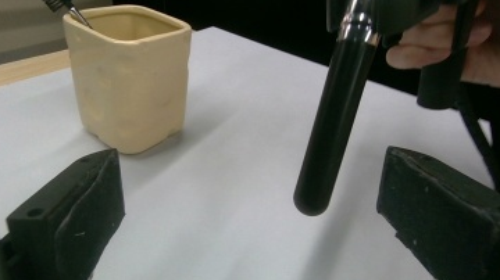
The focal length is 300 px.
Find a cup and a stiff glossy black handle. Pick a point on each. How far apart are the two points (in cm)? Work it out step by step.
Cup: pixel (129, 53), depth ≈ 21.5 cm
Stiff glossy black handle: pixel (350, 64), depth ≈ 12.4 cm
Gap in the image plane ≈ 12.3 cm
Depth gap = 21.5 − 12.4 = 9.1 cm
Total distance = √(gap in the image plane² + depth gap²) = √(12.3² + 9.1²) = 15.3 cm
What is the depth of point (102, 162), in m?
0.081
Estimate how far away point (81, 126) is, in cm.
30.2
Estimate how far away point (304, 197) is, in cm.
13.9
